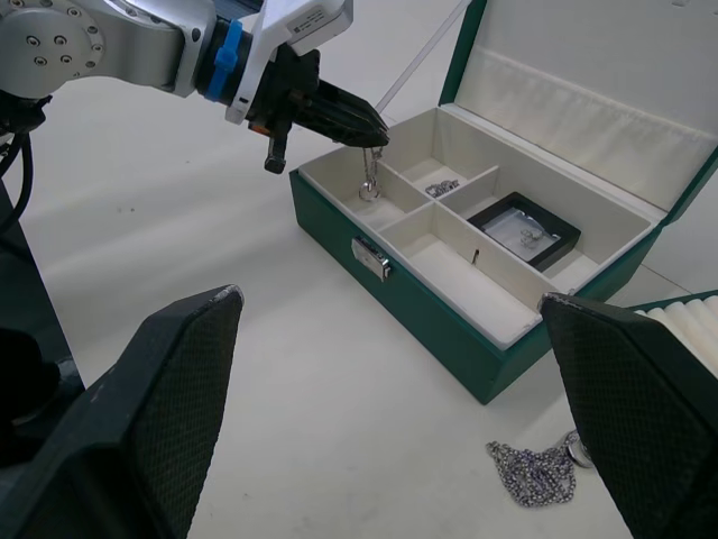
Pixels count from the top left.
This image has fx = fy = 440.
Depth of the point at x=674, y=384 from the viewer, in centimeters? Approximately 6.4 cm.
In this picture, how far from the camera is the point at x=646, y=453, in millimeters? 68 mm or so.
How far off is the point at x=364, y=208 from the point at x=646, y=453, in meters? Best guess: 0.334 m.
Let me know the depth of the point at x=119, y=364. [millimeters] 65 mm or so.
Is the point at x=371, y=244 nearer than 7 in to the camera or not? no
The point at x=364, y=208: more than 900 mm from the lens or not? no
